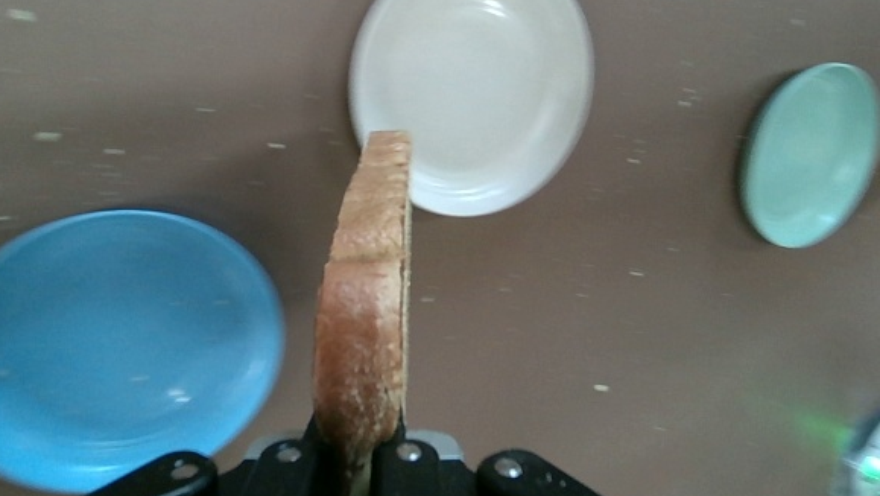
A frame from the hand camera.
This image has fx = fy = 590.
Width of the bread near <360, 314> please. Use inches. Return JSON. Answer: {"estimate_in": 0.7}
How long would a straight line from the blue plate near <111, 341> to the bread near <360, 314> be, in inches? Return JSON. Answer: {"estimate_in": 13.1}
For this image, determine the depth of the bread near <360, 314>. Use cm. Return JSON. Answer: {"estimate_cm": 12.4}
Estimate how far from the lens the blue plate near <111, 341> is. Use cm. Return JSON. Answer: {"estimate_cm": 39.0}
